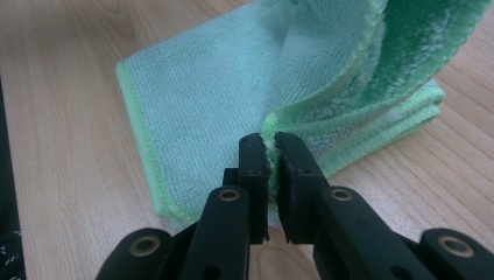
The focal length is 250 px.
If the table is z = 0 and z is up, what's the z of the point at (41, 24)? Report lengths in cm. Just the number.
0.0
